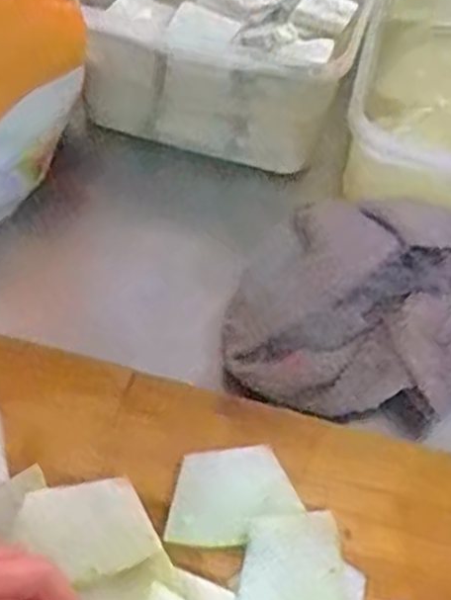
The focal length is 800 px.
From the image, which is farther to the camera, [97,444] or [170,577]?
[97,444]

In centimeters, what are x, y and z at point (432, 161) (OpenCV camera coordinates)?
(12.3, -8.2, 48.9)

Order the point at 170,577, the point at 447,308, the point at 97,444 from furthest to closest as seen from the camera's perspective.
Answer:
1. the point at 447,308
2. the point at 97,444
3. the point at 170,577

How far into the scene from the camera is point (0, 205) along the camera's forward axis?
0.525 metres

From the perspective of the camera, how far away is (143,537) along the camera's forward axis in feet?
1.304

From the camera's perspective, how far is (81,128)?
22.67 inches

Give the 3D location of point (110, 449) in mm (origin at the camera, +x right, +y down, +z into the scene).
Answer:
(-63, 82, 428)

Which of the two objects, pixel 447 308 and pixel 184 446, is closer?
pixel 184 446

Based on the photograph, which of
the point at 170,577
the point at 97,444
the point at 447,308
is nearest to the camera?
the point at 170,577

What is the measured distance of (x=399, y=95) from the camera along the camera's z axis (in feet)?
1.775

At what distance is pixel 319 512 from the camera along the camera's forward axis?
0.419 metres

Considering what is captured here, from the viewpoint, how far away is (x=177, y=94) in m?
0.522

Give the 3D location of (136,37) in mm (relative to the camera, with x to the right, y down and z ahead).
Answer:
(-55, -161, 500)

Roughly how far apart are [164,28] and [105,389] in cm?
22.6

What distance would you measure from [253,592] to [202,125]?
0.306m

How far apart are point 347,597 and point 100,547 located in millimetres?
128

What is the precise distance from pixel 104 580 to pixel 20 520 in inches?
2.10

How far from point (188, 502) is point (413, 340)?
0.166m

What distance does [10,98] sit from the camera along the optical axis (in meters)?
0.488

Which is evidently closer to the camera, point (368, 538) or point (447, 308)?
point (368, 538)

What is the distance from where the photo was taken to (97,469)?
1.383 ft

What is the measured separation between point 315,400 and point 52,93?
0.247 meters

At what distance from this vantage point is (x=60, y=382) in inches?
17.39
